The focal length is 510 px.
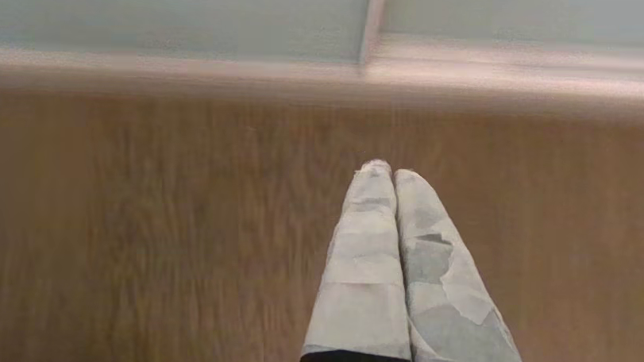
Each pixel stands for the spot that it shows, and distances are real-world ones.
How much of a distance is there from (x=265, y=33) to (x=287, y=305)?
0.35 m

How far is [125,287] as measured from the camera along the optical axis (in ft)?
2.23

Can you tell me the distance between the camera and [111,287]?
26.75 inches

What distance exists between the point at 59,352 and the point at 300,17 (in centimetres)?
51.8

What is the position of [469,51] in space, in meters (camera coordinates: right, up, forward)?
(0.180, 0.157, 0.620)

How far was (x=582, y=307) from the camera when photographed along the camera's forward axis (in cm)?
70.2

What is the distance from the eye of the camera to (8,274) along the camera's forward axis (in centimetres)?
67.7

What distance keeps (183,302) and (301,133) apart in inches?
11.30

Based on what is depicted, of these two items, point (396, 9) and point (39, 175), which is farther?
point (39, 175)

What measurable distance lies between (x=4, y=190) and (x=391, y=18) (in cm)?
56.3

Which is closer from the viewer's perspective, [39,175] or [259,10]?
[259,10]

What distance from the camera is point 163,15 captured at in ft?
1.90

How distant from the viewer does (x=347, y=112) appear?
758 millimetres

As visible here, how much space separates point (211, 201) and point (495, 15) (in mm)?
432

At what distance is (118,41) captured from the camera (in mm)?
644

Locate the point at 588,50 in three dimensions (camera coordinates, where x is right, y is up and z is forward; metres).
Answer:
(0.323, 0.158, 0.609)

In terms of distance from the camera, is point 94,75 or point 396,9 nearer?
point 396,9

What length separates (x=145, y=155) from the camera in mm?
730

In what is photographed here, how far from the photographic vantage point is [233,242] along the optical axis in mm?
703

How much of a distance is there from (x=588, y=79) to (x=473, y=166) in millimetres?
190

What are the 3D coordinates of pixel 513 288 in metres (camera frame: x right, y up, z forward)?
(0.272, -0.153, 0.703)
